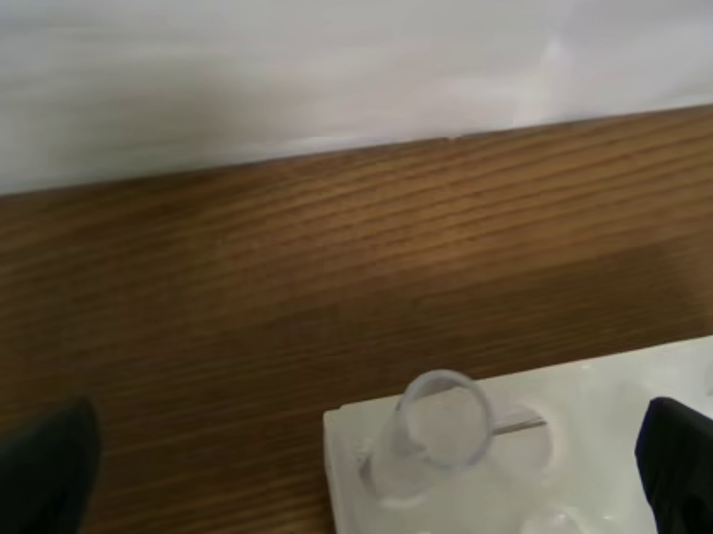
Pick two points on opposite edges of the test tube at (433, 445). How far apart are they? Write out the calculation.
True span ≈ 2.1 cm
Opposite edges: (389, 419), (469, 467)
Apparent span = sqrt((469 - 389)^2 + (467 - 419)^2) = 93 px
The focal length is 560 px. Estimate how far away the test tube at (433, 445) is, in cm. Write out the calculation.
Distance from the camera = focal length * true span / apparent span = 560 * 2.1 / 93 = 12.6 cm
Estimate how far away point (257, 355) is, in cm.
22.7
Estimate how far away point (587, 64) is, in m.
0.264
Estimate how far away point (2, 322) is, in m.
0.227
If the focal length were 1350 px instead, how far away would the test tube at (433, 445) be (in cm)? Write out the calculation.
Distance from the camera = focal length * true span / apparent span = 1350 * 2.1 / 93 = 30.5 cm
